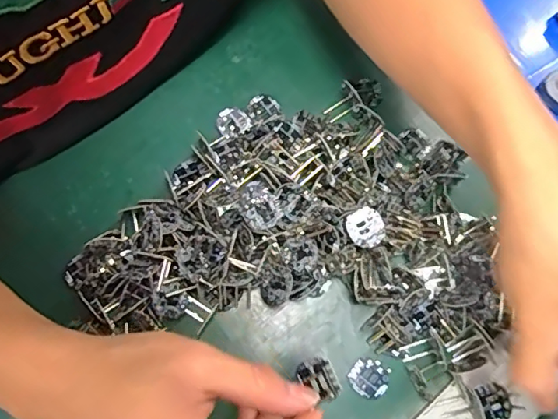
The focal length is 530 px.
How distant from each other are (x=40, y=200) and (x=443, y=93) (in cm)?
26.4

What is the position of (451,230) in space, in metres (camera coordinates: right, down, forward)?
(0.111, 0.013, 0.345)

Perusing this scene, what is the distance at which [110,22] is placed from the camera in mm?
289

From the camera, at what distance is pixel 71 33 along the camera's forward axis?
0.278 m

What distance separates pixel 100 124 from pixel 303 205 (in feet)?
0.524

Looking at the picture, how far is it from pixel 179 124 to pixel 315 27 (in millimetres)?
122

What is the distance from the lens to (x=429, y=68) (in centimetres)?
28.4

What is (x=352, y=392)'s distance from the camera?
1.081 feet

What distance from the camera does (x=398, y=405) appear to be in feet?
1.081

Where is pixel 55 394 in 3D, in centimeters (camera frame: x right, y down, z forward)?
(-10.2, 8.4, 23.8)

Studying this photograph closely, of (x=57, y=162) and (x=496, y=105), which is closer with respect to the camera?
(x=496, y=105)

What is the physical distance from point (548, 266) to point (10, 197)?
12.65 inches

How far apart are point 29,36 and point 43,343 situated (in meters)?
0.151

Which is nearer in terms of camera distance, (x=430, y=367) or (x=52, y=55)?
(x=52, y=55)

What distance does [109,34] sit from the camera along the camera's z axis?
0.299m

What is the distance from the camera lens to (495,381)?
334mm

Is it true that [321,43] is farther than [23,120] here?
Yes

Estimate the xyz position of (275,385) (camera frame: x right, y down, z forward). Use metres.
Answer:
(-0.001, 0.081, 0.243)

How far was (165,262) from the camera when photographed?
315 millimetres

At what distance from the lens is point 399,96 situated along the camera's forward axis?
1.258ft

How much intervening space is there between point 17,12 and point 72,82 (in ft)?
0.259

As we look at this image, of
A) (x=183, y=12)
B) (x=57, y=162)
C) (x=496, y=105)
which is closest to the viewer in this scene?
(x=496, y=105)

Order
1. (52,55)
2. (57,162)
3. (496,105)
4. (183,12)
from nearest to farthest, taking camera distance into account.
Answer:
(496,105)
(52,55)
(183,12)
(57,162)
